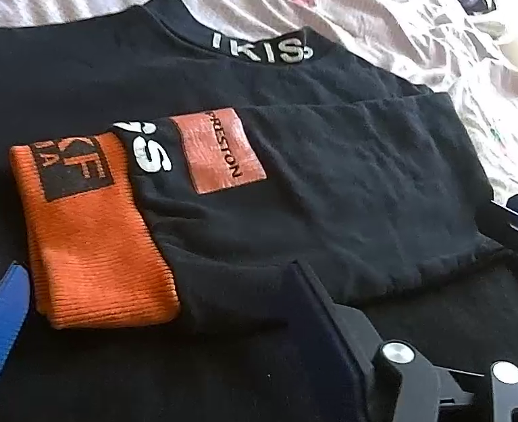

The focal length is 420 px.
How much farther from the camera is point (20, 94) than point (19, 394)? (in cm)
It's 6.2cm deeper.
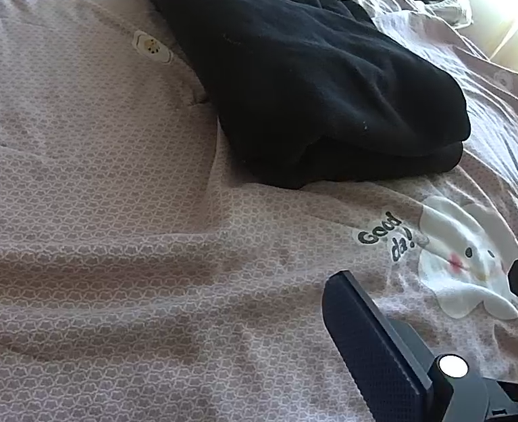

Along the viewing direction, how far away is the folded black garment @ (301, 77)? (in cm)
Maybe 20.3cm.
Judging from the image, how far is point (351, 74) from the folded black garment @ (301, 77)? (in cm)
I get 3.5cm.
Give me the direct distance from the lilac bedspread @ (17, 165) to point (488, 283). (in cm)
30.1cm
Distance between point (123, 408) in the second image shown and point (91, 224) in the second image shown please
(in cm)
~8.1cm
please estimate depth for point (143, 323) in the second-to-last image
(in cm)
14.8cm or so.
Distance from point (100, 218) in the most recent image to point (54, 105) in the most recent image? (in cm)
It comes to 8.3cm.
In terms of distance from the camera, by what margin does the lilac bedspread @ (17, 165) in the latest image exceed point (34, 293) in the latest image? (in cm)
The lilac bedspread @ (17, 165) in the latest image is 3.2cm farther back.
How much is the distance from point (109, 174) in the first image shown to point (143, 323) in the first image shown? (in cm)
Somewhere around 6.6cm.
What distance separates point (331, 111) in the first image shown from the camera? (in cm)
I'd estimate 27.6cm.
